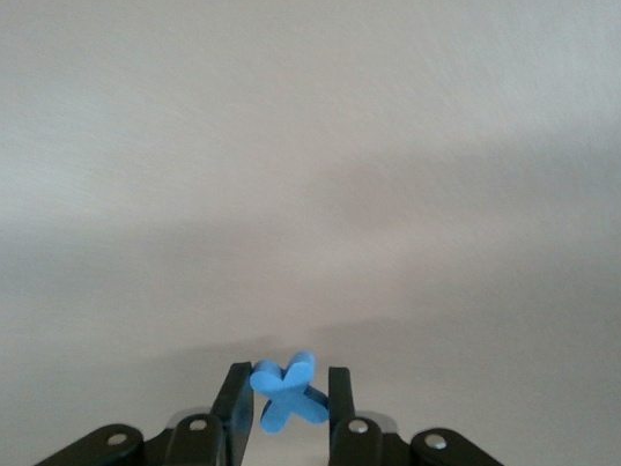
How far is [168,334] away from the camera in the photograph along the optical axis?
0.197m

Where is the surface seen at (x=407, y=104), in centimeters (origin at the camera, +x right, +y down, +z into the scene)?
(3.9, -5.1, 17.9)

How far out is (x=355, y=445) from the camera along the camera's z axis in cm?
10.8

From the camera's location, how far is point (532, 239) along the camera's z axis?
18.5 cm

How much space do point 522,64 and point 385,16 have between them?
5.7 cm

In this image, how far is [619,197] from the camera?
181 mm

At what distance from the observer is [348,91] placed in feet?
0.586

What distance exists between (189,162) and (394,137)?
0.085 metres

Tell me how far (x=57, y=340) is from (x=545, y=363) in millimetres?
216

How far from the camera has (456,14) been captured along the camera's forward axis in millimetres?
173

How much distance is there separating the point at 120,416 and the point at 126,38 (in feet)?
0.539

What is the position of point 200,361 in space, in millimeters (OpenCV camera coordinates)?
(-49, 57, 199)

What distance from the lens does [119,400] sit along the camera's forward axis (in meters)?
0.203

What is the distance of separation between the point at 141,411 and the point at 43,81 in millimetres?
148

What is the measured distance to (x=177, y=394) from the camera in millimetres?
202

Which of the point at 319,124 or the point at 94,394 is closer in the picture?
the point at 319,124

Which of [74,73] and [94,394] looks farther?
[94,394]

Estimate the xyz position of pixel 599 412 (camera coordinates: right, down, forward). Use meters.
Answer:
(0.129, 0.080, 0.196)

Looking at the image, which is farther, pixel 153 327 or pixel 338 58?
pixel 153 327

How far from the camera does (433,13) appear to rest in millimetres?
173

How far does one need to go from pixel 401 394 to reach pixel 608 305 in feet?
0.318
